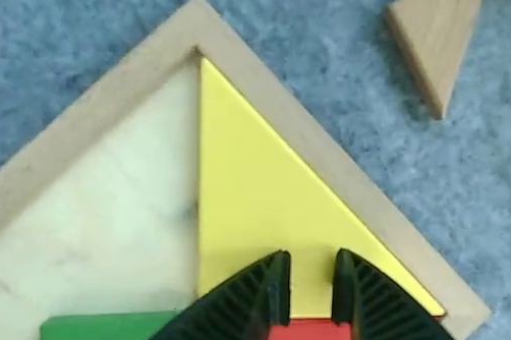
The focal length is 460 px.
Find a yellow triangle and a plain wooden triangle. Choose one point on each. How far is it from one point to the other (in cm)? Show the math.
Yellow triangle: at (264, 204), depth ≈ 11.8 cm
Plain wooden triangle: at (432, 20), depth ≈ 11.8 cm
Gap across the image ≈ 6.4 cm
Depth gap = 11.8 - 11.8 = 0.0 cm
Total distance = √(gap across the image² + depth gap²) = √(6.4² + 0.0²) = 6.4 cm
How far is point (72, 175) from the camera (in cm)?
11.8
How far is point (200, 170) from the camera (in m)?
0.12
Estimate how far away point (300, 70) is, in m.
0.12
